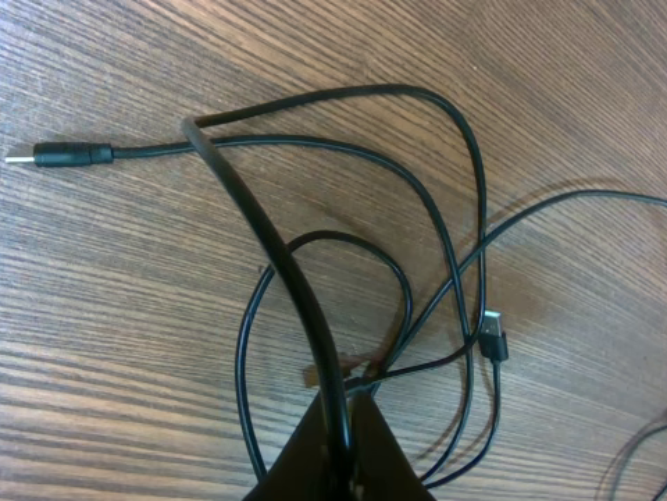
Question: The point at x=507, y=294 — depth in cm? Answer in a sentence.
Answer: The range from the camera to the point at x=507, y=294 is 24.1 centimeters.

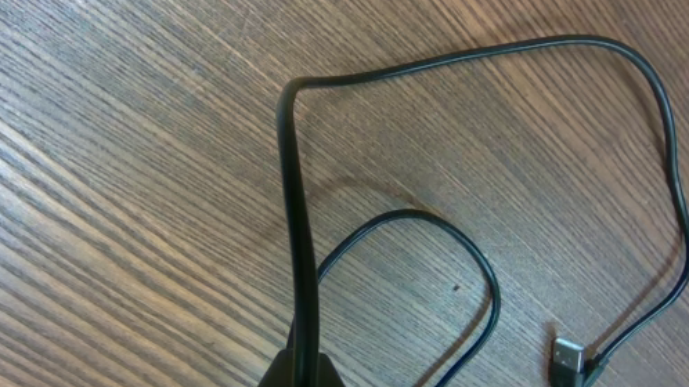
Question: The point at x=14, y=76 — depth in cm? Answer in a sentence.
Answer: The range from the camera to the point at x=14, y=76 is 13.0 centimeters.

